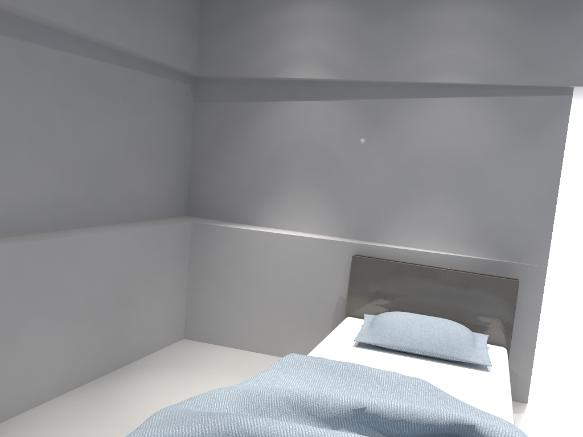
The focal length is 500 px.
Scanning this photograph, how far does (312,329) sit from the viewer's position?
358 centimetres

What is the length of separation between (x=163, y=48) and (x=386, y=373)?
252cm

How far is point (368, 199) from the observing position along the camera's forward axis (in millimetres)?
3533

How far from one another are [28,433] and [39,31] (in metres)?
2.01

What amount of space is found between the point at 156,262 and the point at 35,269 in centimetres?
95

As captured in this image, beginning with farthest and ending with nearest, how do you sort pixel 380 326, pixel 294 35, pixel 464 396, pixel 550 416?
pixel 294 35 > pixel 550 416 > pixel 380 326 > pixel 464 396

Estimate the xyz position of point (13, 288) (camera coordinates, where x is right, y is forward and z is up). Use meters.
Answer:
(-1.36, 2.47, -0.34)

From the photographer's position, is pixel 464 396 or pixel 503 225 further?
pixel 503 225

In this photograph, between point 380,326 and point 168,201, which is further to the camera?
point 168,201

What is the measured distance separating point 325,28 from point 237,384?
8.04 ft

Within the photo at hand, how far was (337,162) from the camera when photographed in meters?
3.60

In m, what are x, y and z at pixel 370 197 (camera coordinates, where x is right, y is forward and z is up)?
(0.55, 3.53, 0.15)

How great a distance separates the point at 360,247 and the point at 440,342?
0.94m

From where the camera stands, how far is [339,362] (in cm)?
232

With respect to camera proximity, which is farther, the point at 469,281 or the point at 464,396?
the point at 469,281

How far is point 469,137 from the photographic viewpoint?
128 inches

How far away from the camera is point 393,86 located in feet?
11.2

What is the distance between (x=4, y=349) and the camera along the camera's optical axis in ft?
8.08

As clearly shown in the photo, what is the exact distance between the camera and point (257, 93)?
379 cm

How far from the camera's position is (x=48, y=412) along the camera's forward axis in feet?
8.66

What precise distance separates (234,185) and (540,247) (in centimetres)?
218

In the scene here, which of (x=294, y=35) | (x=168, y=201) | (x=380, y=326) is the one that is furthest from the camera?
(x=168, y=201)

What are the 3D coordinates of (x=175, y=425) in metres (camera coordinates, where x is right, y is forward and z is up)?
(-0.37, 1.60, -0.66)
